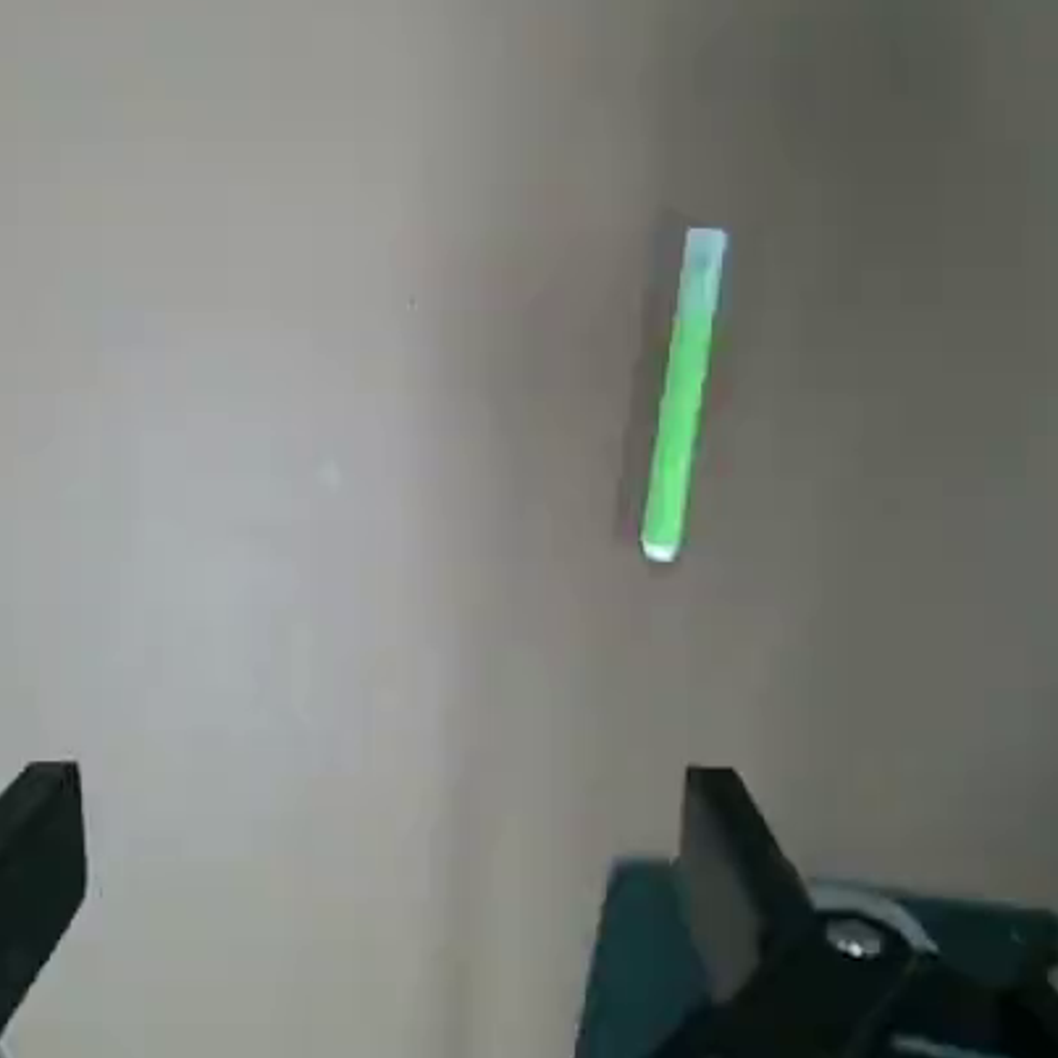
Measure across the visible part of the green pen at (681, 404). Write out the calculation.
Physical size ≈ 13.4 cm
Endpoints: (657, 561), (708, 229)
Size in the image = √((708 - 657)² + (561 - 229)²) = 336 px
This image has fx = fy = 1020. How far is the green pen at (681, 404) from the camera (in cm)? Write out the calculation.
Depth = focal length · physical size / size in the image = 1020 · 13.4 / 336 = 40.7 cm
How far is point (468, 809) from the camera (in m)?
0.446
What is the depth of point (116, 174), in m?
0.402
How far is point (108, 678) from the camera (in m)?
0.438
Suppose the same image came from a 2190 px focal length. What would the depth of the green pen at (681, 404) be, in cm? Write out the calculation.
Depth = focal length · physical size / size in the image = 2190 · 13.4 / 336 = 87.3 cm
